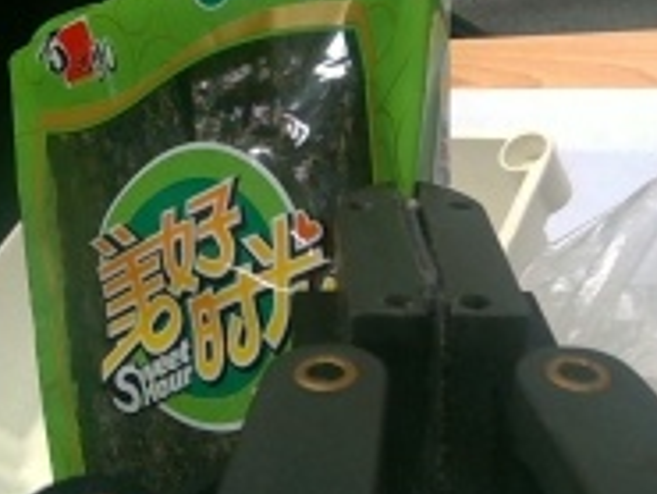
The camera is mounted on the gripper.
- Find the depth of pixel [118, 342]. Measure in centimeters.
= 16.2
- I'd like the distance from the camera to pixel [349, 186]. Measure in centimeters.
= 12.4
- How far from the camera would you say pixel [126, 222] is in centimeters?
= 16.0
